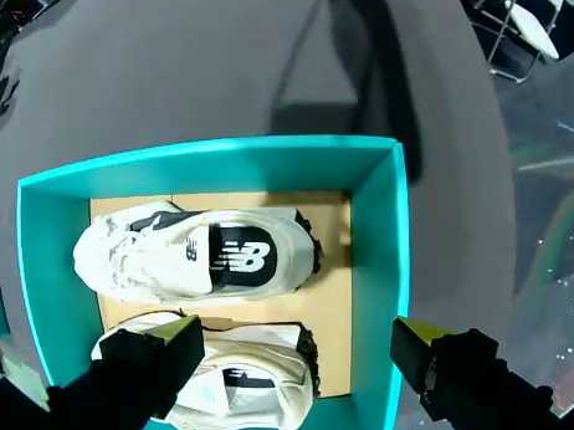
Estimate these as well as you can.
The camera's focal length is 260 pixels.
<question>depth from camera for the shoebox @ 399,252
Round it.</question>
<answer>Approximately 0.16m.</answer>
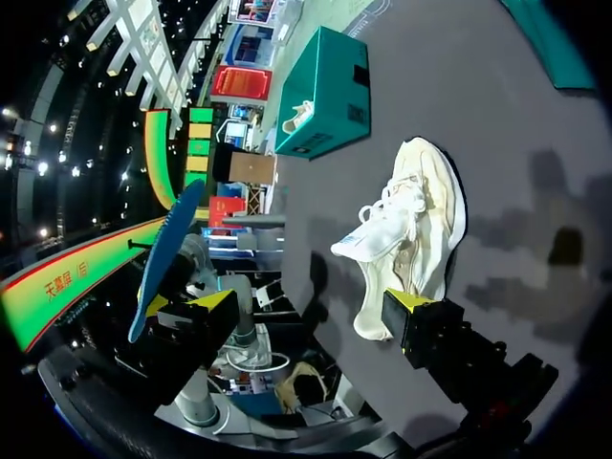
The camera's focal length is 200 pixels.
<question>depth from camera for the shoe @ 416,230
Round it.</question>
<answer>Approximately 0.20m.</answer>
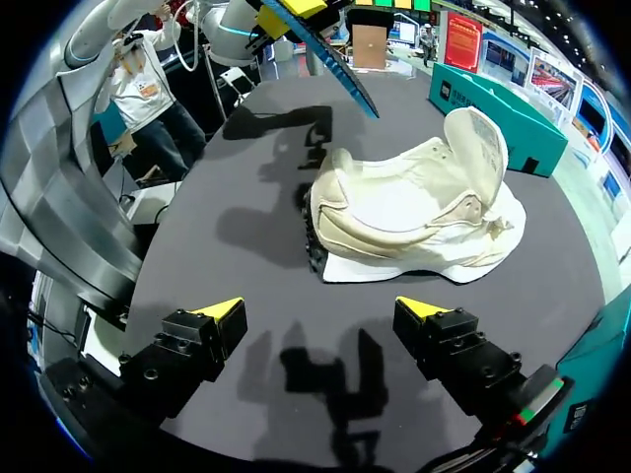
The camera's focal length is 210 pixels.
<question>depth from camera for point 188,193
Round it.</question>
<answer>Approximately 0.32m.</answer>
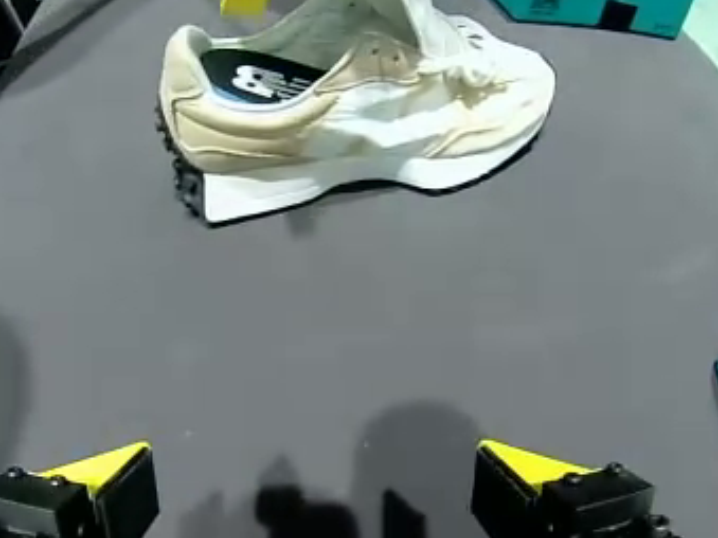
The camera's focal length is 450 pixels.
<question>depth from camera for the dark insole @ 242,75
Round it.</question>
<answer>Approximately 0.24m.</answer>
